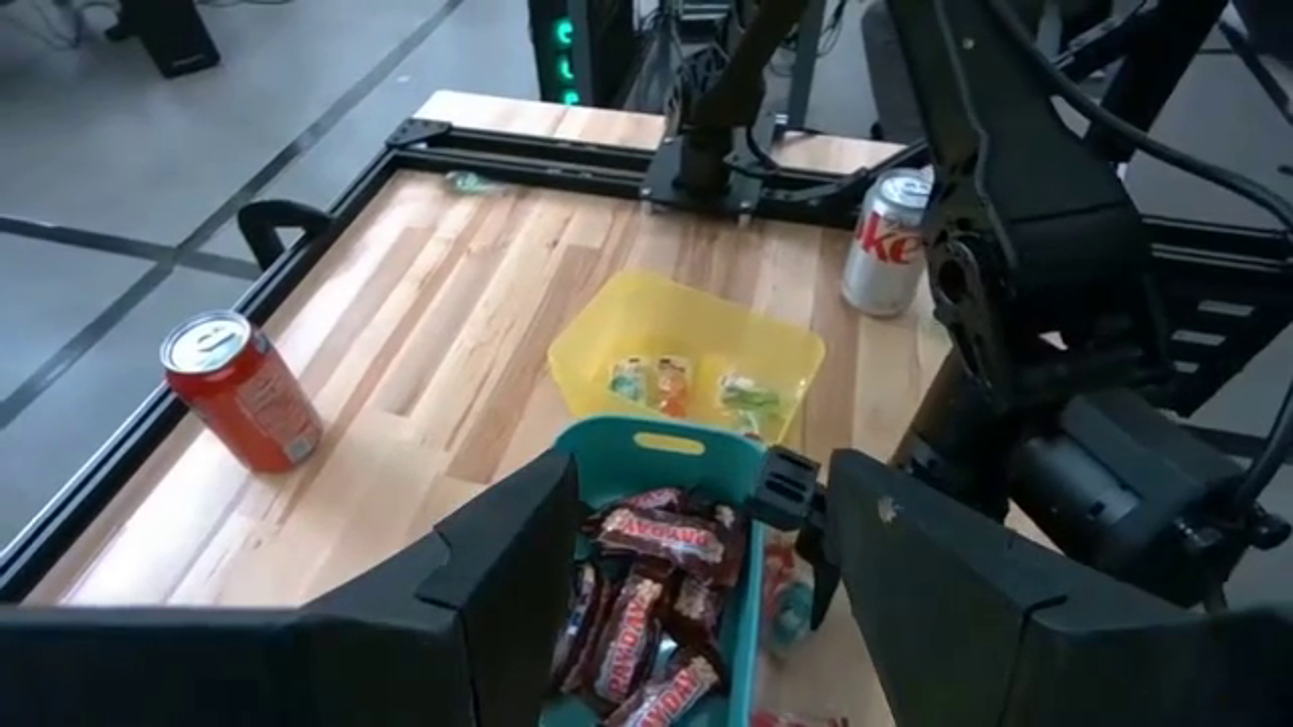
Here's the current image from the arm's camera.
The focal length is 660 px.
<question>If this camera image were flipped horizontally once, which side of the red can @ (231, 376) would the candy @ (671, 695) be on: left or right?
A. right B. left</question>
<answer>B.</answer>
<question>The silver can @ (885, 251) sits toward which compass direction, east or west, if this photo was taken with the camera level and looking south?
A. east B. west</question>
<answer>B.</answer>
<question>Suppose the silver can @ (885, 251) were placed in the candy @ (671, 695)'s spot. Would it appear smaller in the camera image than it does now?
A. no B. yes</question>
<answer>A.</answer>
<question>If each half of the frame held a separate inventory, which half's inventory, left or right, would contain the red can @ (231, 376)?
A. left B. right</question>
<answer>A.</answer>
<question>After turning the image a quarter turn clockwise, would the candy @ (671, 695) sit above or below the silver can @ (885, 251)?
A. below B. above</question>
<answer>B.</answer>
